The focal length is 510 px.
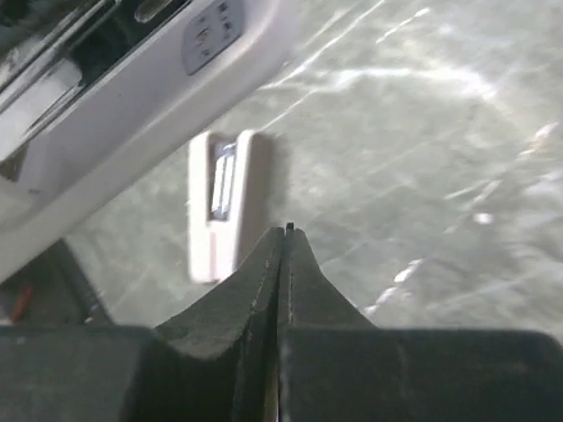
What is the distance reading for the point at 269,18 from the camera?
3.63 inches

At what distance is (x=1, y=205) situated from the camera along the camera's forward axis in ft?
0.325

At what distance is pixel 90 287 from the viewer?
0.427m

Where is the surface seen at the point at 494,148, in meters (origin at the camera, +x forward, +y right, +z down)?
(0.269, 0.116, -0.034)

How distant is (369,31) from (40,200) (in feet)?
0.837

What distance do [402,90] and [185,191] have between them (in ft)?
0.578

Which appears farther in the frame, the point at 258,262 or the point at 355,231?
the point at 355,231

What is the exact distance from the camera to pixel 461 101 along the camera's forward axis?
279 millimetres

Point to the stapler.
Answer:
(159, 64)

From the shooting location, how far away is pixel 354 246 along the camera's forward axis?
30.8 cm

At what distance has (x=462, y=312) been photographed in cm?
27.4

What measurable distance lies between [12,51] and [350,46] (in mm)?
275

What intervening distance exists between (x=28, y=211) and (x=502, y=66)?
25.1 cm

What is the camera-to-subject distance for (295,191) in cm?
33.1

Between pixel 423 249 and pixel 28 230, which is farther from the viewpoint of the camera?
pixel 423 249

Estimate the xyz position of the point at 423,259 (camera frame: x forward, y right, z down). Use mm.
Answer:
(286, 81, 28)

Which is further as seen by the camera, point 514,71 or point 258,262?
point 514,71

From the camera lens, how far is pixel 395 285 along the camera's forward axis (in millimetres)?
294
